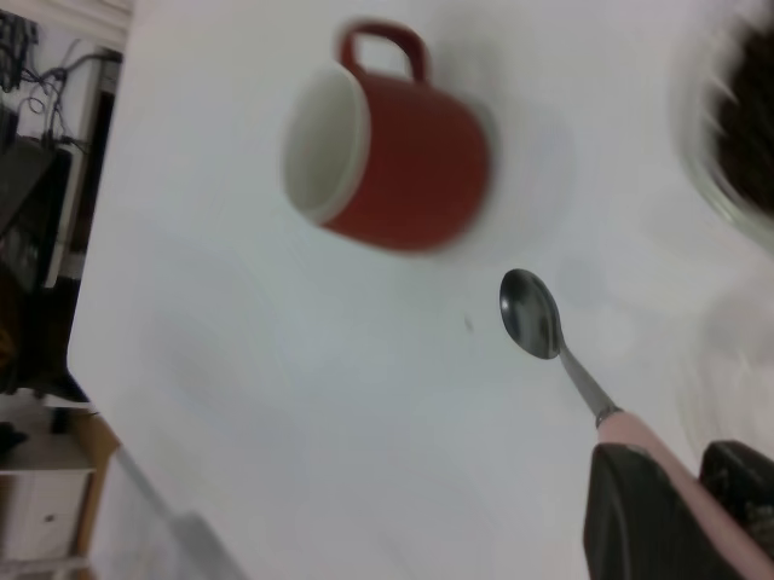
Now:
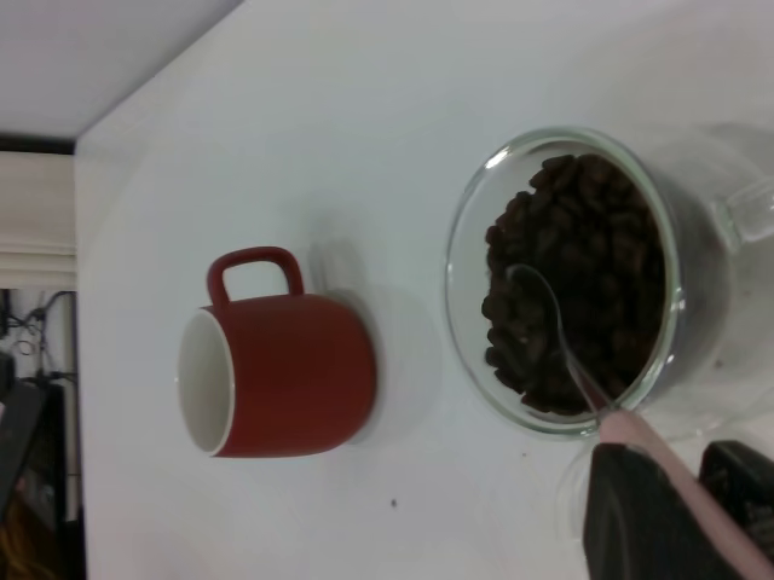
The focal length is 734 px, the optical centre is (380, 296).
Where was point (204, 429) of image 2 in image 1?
[302, 197]
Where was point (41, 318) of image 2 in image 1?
[61, 79]
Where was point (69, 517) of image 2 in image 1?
[48, 284]
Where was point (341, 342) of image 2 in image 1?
[466, 146]
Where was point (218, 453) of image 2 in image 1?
[325, 222]
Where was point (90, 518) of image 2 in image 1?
[89, 284]
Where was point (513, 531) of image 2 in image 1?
[607, 367]
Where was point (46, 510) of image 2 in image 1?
[25, 272]
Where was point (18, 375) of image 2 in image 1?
[20, 132]
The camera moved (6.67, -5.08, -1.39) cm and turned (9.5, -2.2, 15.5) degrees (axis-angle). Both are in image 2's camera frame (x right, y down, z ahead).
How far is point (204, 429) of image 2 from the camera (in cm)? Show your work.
In image 1: (302, 197)
Lens distortion: small
With the camera's turn undone = (302, 197) rotated by (-9.5, 2.2, -15.5) degrees = (323, 338)
Shift in x = 323 - 204 = 119 px
Pixels from centre = 323 - 380 = -57 px
Depth = (focal length * move right - pixels from centre * move ahead) / shift = (734 * 6.67 - (-57) * (-1.39)) / 119 = (4895.78 - 79.23) / 119 = 4816.55 / 119 = 40.5 cm
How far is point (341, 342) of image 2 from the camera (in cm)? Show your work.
In image 1: (466, 146)
Lens distortion: small
With the camera's turn undone = (466, 146) rotated by (-9.5, 2.2, -15.5) degrees = (466, 247)
Shift in x = 466 - 341 = 125 px
Pixels from centre = 466 - 380 = 86 px
Depth = (focal length * move right - pixels from centre * move ahead) / shift = (734 * 6.67 - 86 * (-1.39)) / 125 = (4895.78 - (-119.54)) / 125 = 5015.32 / 125 = 40.1 cm
